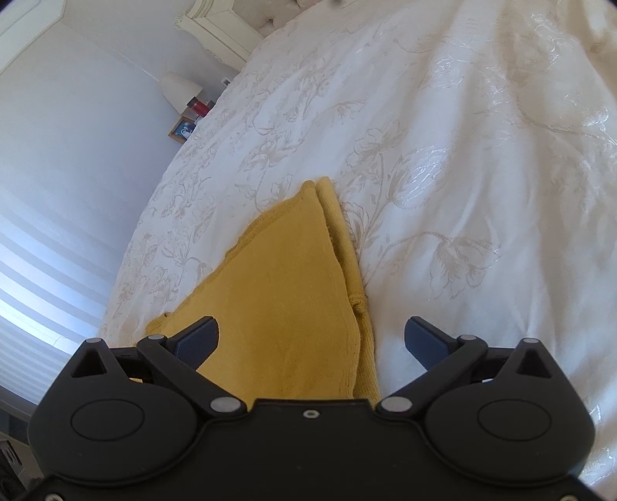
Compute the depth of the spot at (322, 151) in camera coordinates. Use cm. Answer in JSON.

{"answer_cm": 31.9}

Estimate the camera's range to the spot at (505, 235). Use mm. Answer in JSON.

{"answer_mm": 143}

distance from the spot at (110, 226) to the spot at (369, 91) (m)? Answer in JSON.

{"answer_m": 1.543}

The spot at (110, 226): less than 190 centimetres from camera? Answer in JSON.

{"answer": true}

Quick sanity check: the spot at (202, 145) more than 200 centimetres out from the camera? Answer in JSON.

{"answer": false}

